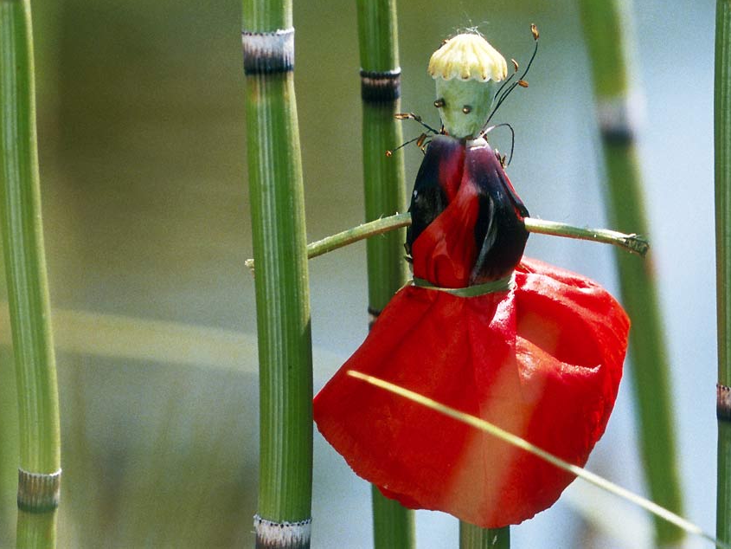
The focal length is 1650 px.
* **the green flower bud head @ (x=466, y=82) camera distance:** 29 cm
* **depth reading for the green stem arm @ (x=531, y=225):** 30 cm
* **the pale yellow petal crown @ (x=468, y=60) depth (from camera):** 29 cm
